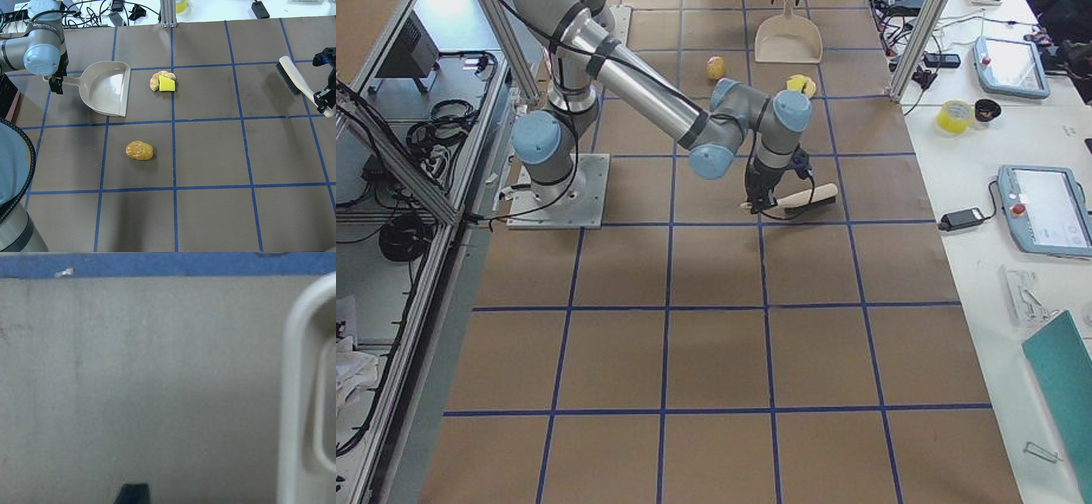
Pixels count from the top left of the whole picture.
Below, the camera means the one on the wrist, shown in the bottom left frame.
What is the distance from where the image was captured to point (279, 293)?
0.216m

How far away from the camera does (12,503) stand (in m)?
0.237

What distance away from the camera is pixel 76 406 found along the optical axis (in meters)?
0.233

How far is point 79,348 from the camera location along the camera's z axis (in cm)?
23.3

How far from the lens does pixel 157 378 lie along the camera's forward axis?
22.6 centimetres

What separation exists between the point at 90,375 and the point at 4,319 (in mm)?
43

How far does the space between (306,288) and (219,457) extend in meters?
0.075

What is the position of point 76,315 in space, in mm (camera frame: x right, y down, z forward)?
(-36, -25, 234)

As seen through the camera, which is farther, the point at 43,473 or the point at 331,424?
the point at 43,473

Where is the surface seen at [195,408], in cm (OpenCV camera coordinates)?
(1.1, 1.2, 22.2)

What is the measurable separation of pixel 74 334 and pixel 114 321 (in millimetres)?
17

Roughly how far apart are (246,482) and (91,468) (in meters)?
0.063

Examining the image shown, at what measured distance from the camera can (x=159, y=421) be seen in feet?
0.738

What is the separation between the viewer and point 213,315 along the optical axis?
8.72 inches

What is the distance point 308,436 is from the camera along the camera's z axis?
0.691 feet

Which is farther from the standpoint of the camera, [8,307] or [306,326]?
[8,307]

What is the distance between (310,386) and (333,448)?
26mm

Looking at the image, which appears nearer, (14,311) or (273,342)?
(273,342)

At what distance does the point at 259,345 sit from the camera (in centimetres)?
21.7

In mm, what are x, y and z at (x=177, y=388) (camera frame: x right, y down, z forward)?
(4, 4, 224)

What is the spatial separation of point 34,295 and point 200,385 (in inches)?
3.06
